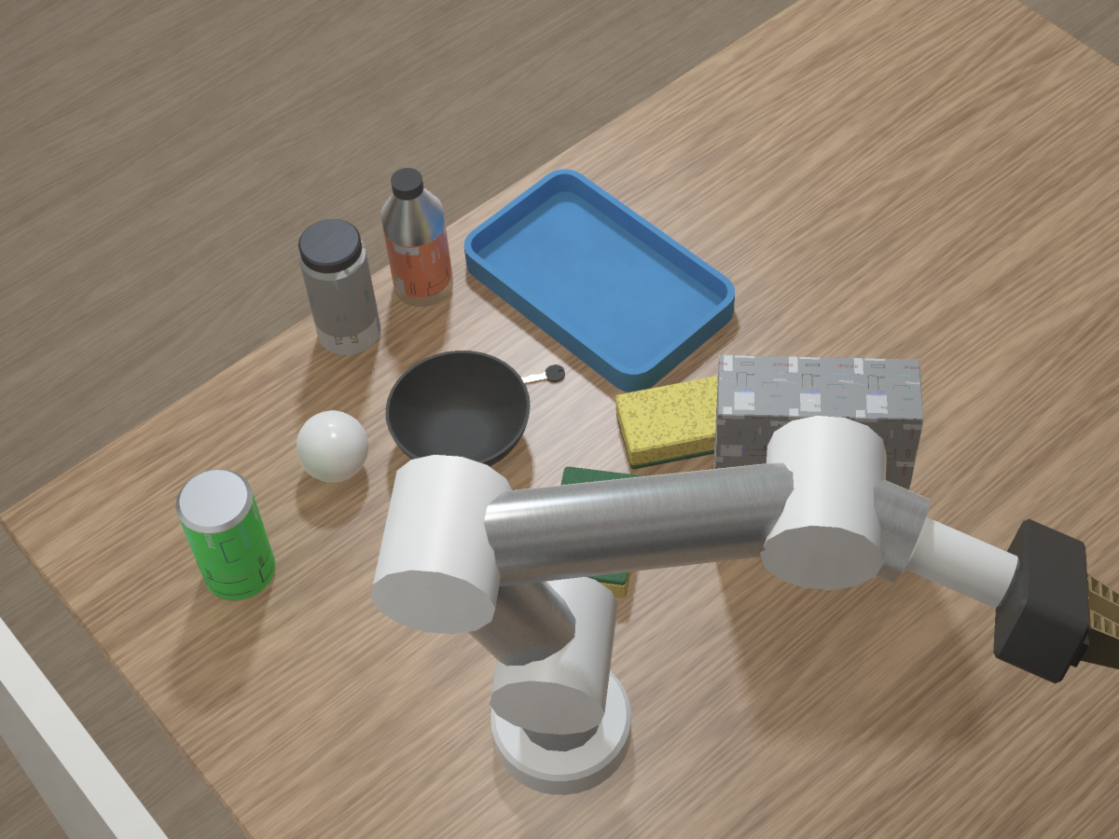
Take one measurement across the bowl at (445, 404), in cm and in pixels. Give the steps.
Real span ≈ 13.4 cm
Edge pixels: (387, 399), (529, 413)
Span in pixels = √((529 − 387)² + (413 − 399)²) = 143 px
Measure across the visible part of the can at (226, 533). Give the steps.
Real span ≈ 6.4 cm
Edge pixels: (191, 548), (261, 520)
Span in pixels = √((261 − 191)² + (548 − 520)²) = 75 px
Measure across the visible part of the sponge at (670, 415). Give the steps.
Real span ≈ 7.2 cm
Edge pixels: (665, 386), (679, 460)
Span in pixels = √((679 − 665)² + (460 − 386)²) = 75 px
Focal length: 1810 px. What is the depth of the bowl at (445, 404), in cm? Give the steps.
Depth = focal length × real span ÷ span in pixels = 1810 × 13.4 ÷ 143 = 169.6 cm
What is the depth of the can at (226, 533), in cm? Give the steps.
Depth = focal length × real span ÷ span in pixels = 1810 × 6.4 ÷ 75 = 154.5 cm
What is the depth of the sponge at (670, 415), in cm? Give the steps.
Depth = focal length × real span ÷ span in pixels = 1810 × 7.2 ÷ 75 = 173.8 cm
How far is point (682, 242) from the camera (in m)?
1.86
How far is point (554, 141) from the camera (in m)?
3.24
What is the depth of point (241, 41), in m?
3.43
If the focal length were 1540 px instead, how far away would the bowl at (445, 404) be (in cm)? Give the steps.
Depth = focal length × real span ÷ span in pixels = 1540 × 13.4 ÷ 143 = 144.3 cm
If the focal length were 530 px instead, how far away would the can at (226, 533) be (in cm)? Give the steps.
Depth = focal length × real span ÷ span in pixels = 530 × 6.4 ÷ 75 = 45.2 cm
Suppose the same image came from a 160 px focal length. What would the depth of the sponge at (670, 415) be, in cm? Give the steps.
Depth = focal length × real span ÷ span in pixels = 160 × 7.2 ÷ 75 = 15.4 cm
